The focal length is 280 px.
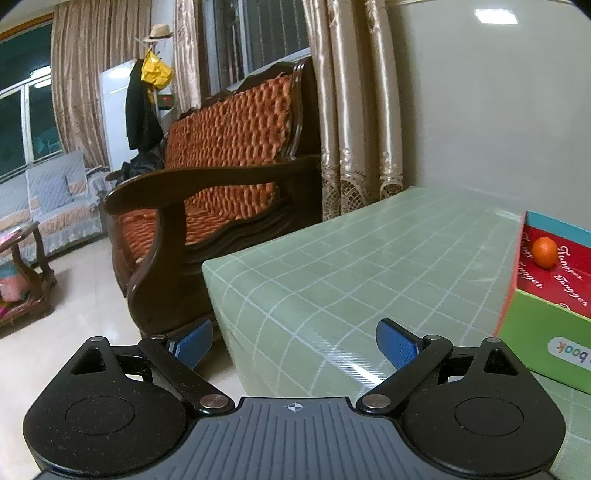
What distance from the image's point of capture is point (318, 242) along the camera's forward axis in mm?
355

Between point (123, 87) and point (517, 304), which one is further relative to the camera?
point (123, 87)

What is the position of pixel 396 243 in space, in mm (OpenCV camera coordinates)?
(130, -15, 337)

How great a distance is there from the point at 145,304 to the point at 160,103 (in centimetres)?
203.3

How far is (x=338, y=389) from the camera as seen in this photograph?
175 millimetres

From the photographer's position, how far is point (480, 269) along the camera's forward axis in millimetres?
262

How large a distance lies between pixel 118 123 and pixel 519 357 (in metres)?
3.071

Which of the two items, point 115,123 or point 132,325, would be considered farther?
point 115,123

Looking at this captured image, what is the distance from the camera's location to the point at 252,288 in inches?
10.56

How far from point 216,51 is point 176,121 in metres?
0.572

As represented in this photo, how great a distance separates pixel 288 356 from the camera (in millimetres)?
214

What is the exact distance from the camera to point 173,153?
163.8 cm

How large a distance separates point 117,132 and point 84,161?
0.602 metres

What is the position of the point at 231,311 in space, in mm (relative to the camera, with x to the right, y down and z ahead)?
(-65, 58, 277)

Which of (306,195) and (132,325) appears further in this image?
(132,325)

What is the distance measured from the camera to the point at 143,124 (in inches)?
67.42

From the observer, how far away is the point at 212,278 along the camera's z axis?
0.312 meters

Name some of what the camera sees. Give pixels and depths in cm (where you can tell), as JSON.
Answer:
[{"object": "table", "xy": [351, 266], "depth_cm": 29.4}, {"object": "wooden sofa", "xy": [207, 207], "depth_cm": 120.0}, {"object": "box", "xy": [543, 325]}]
